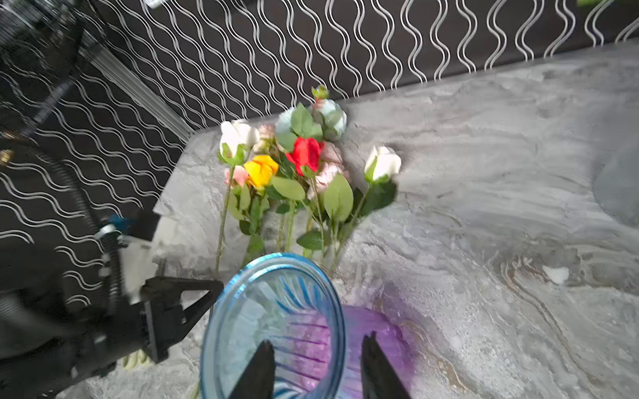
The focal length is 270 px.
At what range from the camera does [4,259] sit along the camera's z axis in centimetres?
20.1

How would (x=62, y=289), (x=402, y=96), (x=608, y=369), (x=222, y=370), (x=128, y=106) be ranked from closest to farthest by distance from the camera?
(x=222, y=370) → (x=62, y=289) → (x=608, y=369) → (x=402, y=96) → (x=128, y=106)

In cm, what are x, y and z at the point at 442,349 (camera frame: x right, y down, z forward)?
(13.8, 15.7, 29.9)

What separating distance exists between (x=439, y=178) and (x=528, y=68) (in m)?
0.223

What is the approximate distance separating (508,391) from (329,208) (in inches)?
10.73

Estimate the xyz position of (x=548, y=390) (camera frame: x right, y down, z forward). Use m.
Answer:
(0.213, 0.166, 0.250)

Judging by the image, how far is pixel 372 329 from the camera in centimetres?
31.9

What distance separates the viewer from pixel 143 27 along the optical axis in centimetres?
59.1

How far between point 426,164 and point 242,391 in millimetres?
408

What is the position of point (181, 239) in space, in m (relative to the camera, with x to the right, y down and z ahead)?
(-0.307, 0.084, 0.595)

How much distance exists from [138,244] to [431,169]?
395 mm

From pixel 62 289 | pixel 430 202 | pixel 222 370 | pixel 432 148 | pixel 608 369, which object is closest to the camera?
pixel 222 370

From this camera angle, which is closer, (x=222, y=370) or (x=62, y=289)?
(x=222, y=370)

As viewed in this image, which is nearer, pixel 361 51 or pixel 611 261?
pixel 611 261

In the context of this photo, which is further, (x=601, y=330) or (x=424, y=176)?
(x=424, y=176)

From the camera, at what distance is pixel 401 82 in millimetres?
545

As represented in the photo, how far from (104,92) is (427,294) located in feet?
2.771

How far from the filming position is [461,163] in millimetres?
395

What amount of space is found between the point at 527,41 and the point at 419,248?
362 millimetres

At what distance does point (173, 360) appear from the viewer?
450mm

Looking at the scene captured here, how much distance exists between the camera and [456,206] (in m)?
0.367

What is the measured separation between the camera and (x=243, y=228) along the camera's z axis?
51.3cm

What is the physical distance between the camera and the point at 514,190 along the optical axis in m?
0.346
